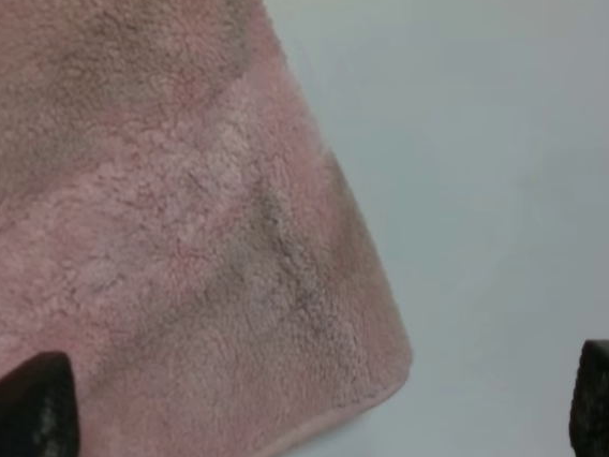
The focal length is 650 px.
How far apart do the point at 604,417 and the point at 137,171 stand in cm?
13.4

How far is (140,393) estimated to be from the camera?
0.624 feet

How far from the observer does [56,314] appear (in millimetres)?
182

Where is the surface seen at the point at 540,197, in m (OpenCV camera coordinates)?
(0.101, -0.013, 0.282)

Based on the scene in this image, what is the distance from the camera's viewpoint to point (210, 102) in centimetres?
19.1

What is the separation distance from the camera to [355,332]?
8.17 inches

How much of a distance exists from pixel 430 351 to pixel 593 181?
109 mm

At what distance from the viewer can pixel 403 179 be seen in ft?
0.826

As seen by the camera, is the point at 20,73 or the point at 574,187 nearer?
the point at 20,73

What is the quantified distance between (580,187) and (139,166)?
19.8 cm

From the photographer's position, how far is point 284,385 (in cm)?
20.3

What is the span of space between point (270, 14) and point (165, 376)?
4.85 inches

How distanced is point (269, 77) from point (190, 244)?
0.056m

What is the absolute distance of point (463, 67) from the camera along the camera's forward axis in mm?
260

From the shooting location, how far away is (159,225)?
0.188m

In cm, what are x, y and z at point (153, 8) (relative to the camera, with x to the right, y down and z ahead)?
(-4.2, -6.1, 18.3)

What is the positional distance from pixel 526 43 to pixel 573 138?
0.155 ft

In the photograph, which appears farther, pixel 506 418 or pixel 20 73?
pixel 506 418

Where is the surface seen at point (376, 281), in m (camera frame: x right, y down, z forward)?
(0.024, 0.018, 0.218)

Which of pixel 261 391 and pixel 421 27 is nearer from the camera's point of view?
pixel 261 391

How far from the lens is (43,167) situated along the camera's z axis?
0.592 feet
